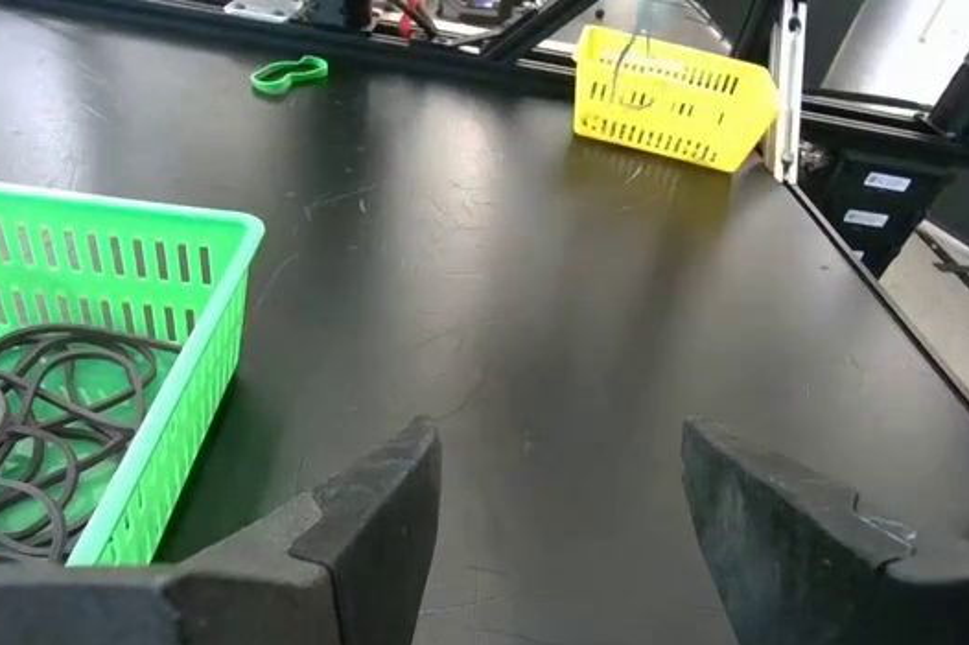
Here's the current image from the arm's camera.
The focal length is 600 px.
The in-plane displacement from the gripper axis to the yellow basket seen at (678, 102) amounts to 11.0 cm right and 6.9 cm up.
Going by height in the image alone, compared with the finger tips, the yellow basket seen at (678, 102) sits higher.
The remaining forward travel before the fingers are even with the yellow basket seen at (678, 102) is 36.2 cm.
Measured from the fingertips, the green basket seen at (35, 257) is 19.6 cm away.
